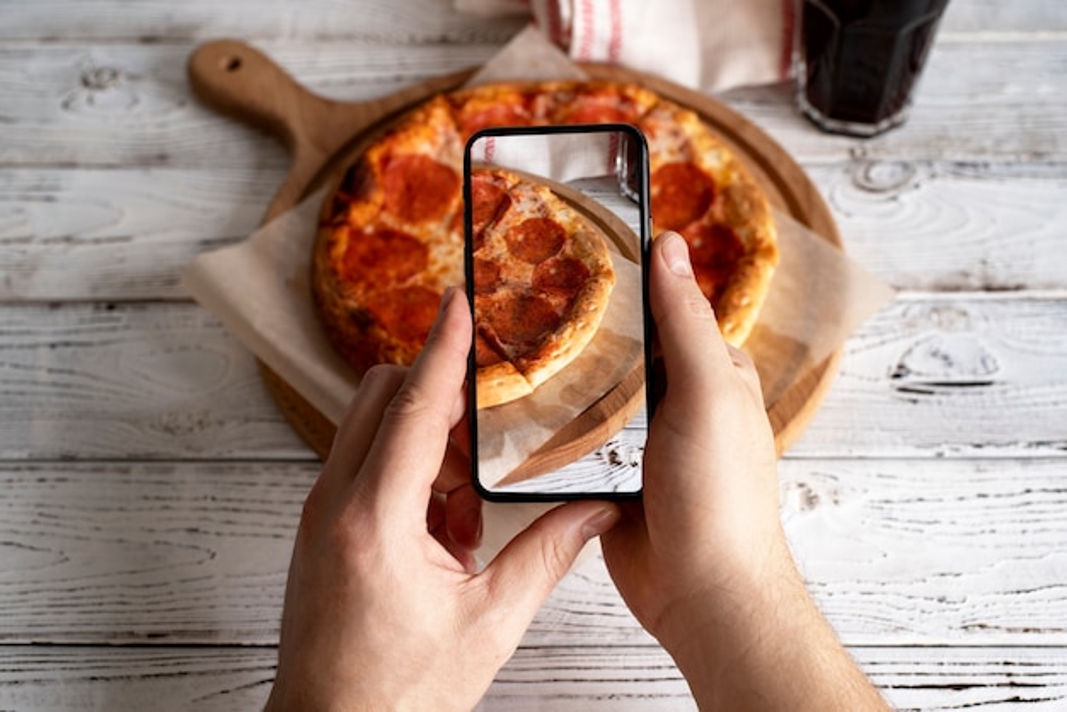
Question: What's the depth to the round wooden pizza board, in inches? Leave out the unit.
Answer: 37

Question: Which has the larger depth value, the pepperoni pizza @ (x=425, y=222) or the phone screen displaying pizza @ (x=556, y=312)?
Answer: pepperoni pizza

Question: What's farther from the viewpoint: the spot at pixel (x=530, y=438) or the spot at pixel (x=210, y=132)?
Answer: spot at pixel (x=210, y=132)

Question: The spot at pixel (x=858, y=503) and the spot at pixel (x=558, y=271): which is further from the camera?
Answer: spot at pixel (x=858, y=503)

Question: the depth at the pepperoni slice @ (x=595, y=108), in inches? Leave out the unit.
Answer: 36

